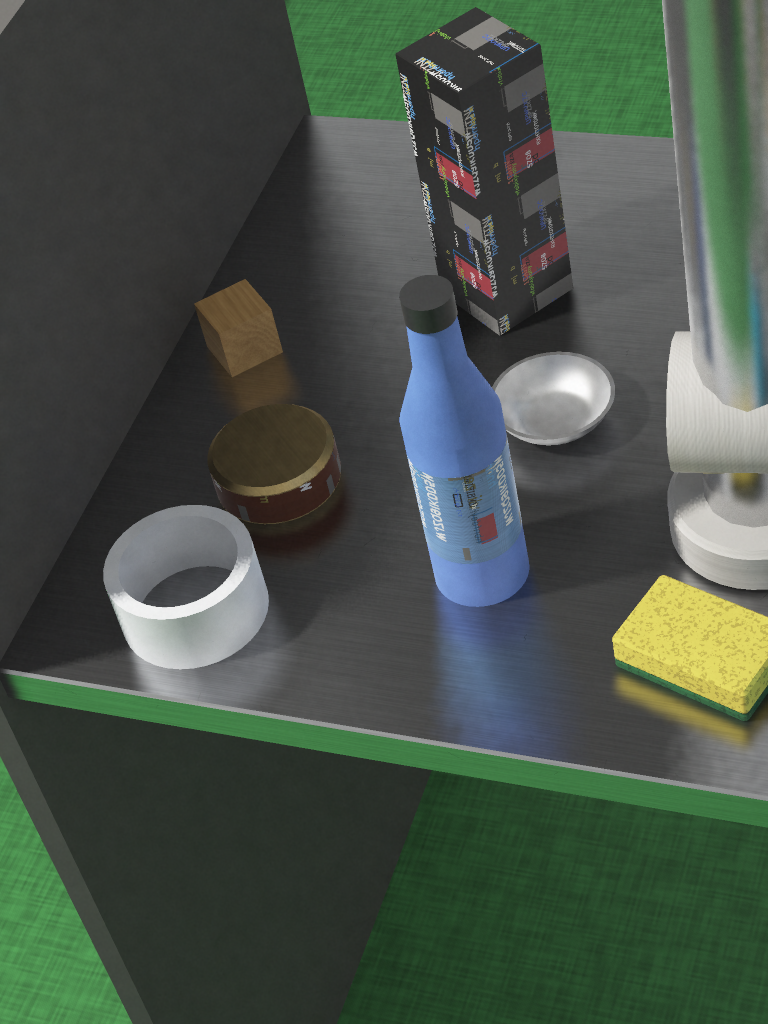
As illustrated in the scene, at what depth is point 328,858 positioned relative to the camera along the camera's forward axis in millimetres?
1959

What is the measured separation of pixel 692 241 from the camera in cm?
112.1

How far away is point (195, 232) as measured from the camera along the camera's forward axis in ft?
5.017

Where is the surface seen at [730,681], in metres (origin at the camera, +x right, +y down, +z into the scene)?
(0.197, 0.096, 1.196)

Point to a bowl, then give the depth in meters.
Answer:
[554, 397], 1.412 meters

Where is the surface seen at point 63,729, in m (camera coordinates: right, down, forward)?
(-0.218, 0.148, 1.430)

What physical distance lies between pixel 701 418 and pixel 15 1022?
1.196 metres

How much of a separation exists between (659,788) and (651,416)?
0.295m

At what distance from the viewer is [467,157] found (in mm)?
1360

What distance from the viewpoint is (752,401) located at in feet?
3.892

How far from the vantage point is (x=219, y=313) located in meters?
1.473

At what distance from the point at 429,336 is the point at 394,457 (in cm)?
25.1

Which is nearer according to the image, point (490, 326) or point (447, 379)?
point (447, 379)

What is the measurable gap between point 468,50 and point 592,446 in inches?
10.56

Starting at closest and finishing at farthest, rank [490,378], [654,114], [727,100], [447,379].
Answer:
[727,100] < [447,379] < [490,378] < [654,114]

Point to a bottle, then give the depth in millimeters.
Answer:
(459, 456), 1207 millimeters

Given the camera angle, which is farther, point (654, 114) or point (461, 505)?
point (654, 114)

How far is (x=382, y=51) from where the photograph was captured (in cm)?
316.4

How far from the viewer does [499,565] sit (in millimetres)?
1279
